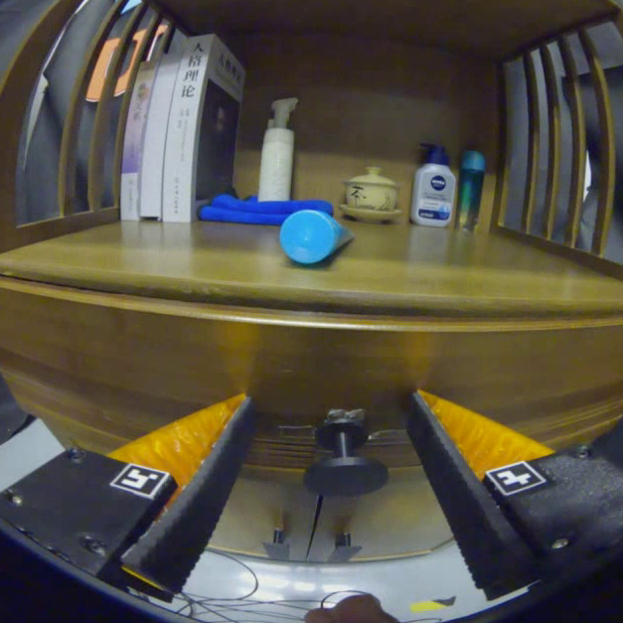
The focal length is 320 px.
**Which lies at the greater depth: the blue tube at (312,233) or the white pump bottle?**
white pump bottle

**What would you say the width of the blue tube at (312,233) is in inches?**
1.3

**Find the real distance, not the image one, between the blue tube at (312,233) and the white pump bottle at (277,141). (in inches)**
11.7

